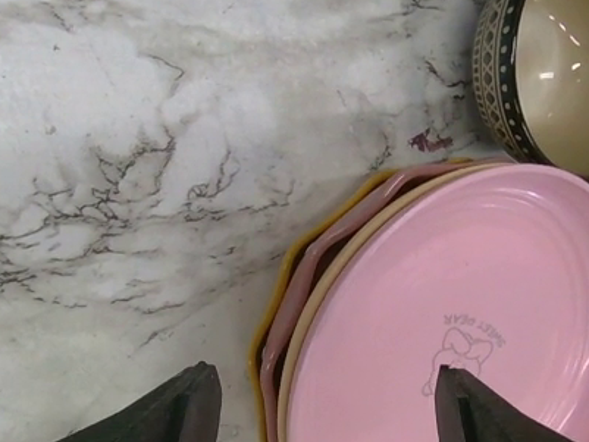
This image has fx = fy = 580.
Prompt: If we only count the gripper's forward direction, how far is the pink plate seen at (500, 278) from the fingertips?
Response: approx. 10.4cm

Prompt: What's the along-axis gap between the gripper tips and the brown patterned bowl seen at (580, 37)?
Response: approx. 21.5cm

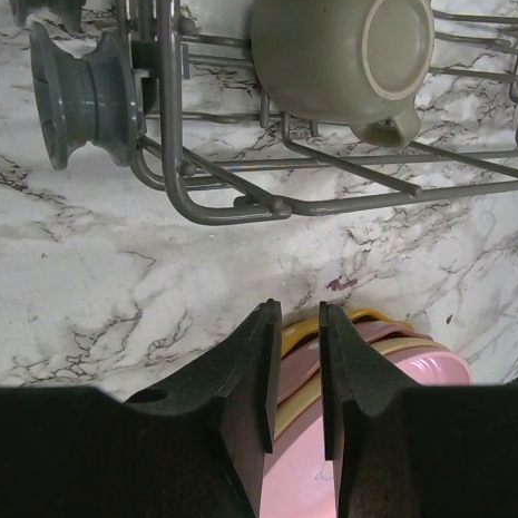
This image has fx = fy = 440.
Prompt: If we only count the gripper's forward direction, how far is the dish rack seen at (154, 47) from the fingertips?
Response: approx. 1.8cm

